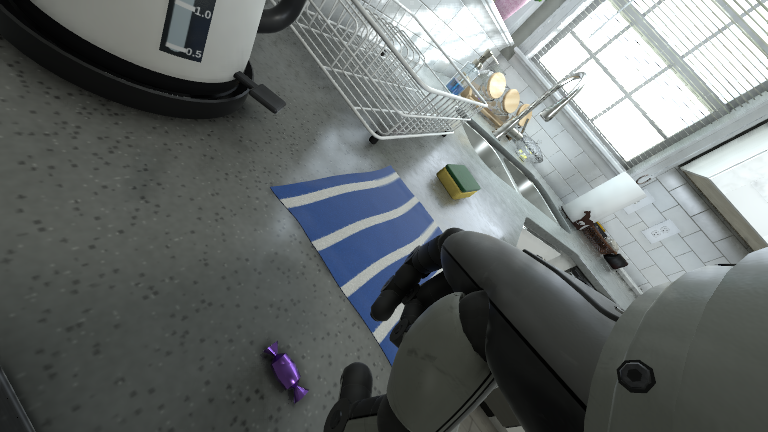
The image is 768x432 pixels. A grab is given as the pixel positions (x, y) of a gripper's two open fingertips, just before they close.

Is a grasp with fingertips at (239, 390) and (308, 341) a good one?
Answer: Yes

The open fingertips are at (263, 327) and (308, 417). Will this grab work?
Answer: Yes

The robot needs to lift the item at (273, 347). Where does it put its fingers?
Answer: [[258, 392], [304, 356]]

